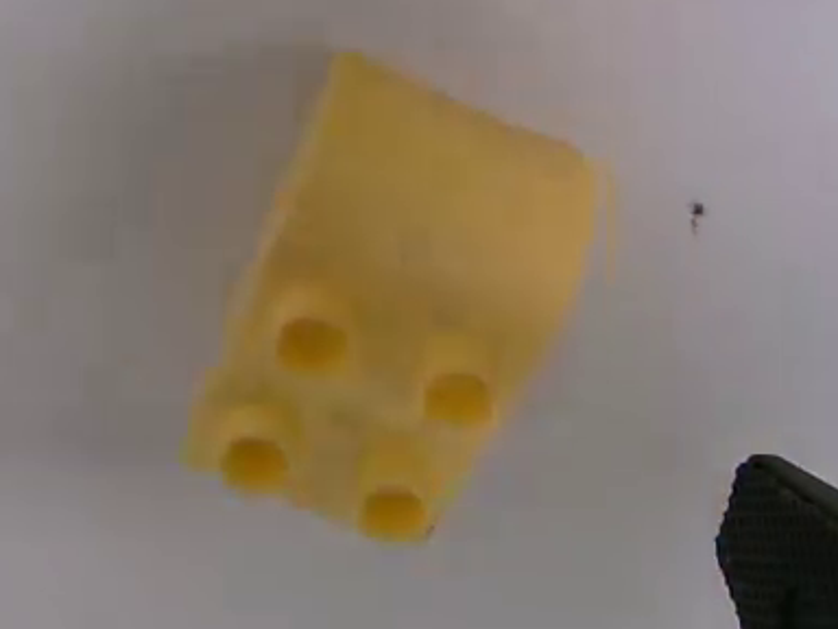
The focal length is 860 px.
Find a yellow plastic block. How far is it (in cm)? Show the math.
Pixel: (406, 295)
Endpoints: (315, 510), (483, 113)
Apparent size = √((483 − 315)² + (510 − 113)²) = 431 px
True size ≈ 4.9 cm
Distance from the camera = focal length × true size / apparent size = 860 × 4.9 / 431 = 9.8 cm
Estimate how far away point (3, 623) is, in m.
0.136
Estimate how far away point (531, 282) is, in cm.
9.1
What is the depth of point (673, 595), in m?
0.128
